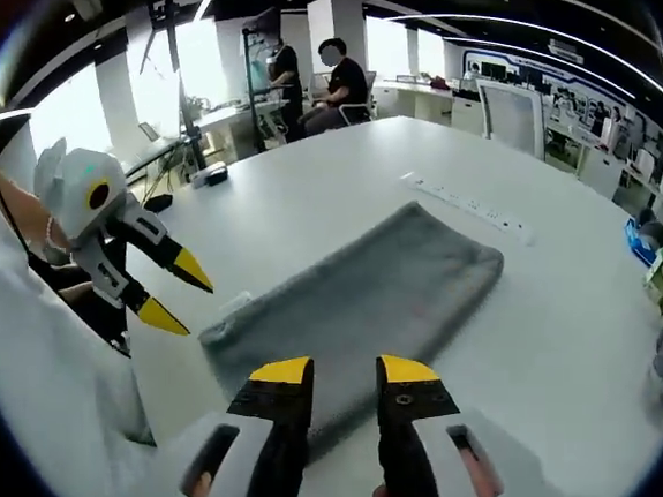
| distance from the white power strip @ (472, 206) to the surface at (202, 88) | 397cm |
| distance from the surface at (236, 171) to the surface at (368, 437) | 67cm |
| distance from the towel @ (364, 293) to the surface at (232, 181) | 48cm |
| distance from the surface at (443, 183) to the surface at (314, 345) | 42cm |
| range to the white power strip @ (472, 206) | 40cm |
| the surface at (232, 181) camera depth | 57cm |
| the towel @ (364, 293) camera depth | 26cm |
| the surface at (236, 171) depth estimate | 63cm |
